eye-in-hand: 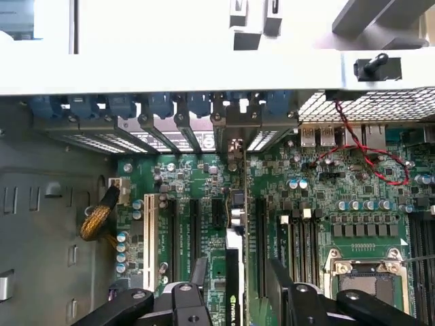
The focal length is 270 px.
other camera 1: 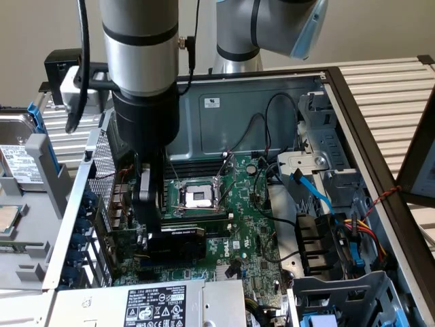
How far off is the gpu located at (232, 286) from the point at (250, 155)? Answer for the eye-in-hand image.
0.123 m
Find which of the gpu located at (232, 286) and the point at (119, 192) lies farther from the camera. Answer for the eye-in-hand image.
the point at (119, 192)
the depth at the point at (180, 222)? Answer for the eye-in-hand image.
0.252 m
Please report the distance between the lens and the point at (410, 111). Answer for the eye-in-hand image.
0.196 m
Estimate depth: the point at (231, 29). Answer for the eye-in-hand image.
0.241 m
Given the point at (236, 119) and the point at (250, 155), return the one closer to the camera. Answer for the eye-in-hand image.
the point at (236, 119)
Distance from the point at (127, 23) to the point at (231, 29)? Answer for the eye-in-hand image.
0.126 m
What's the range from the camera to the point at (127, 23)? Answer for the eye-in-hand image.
0.291 m
